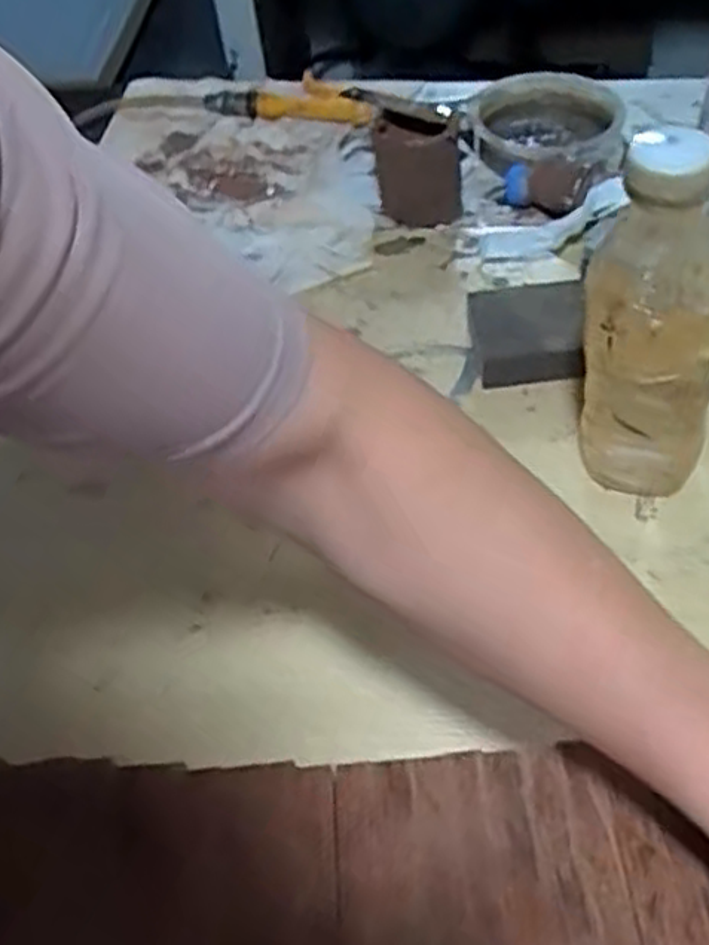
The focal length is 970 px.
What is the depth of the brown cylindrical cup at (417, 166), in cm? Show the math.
Edges: (412, 128), (412, 228)
Physical span ≈ 7.9 cm
Span in pixels = 228 - 128 = 100 px
Depth = focal length × physical span / span in pixels = 970 × 7.9 / 100 = 76.6 cm
